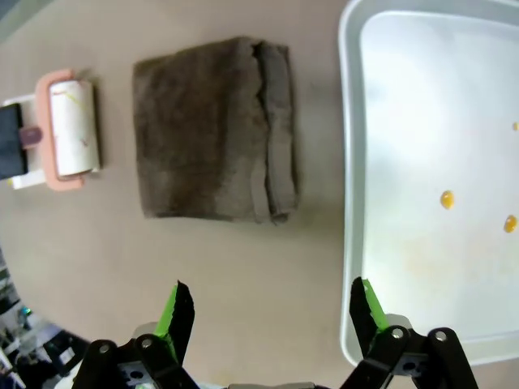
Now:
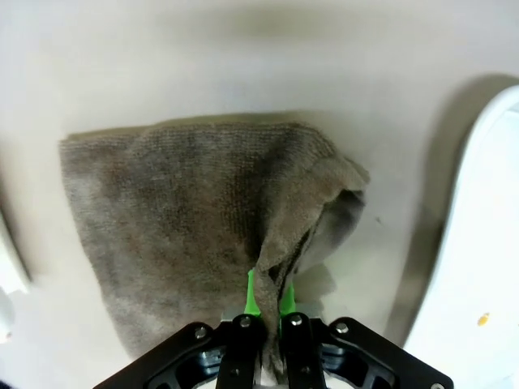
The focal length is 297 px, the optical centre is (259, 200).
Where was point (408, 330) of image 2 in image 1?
[364, 202]
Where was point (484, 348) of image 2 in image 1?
[466, 256]
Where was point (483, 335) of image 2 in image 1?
[456, 231]
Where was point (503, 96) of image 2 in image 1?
out of view
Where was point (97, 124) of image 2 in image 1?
[158, 54]
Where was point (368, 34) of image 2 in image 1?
out of view
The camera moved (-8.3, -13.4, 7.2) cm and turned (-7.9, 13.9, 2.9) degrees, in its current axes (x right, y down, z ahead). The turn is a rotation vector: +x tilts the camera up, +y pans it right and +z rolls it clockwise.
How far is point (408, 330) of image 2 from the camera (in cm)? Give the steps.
Same point in image 1: (364, 202)
Lens distortion: too large to triangulate
Depth ≈ 18.9 cm
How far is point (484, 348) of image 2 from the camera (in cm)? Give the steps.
Same point in image 1: (466, 256)
Lens distortion: too large to triangulate
Depth ≈ 20.0 cm
